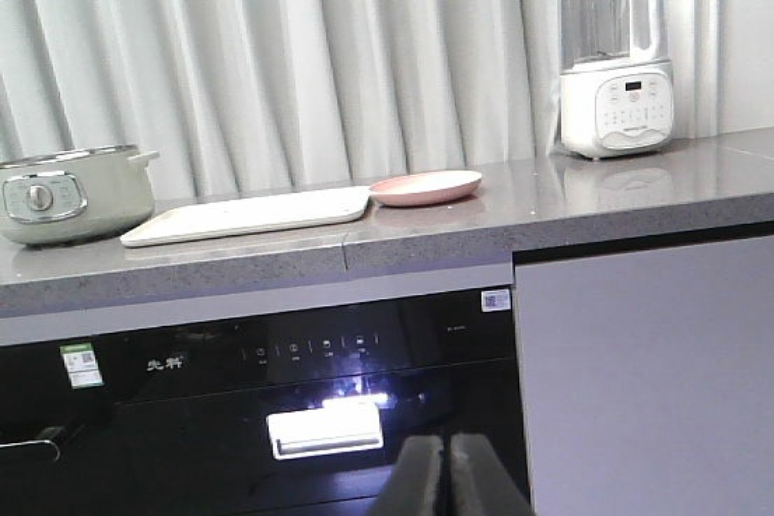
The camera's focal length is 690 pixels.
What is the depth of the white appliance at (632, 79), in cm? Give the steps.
Real size ≈ 21.3 cm
Opposite edges: (560, 79), (671, 79)
Size in the image = 671 - 560 = 111 px
Depth = focal length × real size / size in the image = 690 × 21.3 / 111 = 132.4 cm
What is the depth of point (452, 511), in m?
0.101
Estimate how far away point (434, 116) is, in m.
1.509
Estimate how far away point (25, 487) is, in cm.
105.0
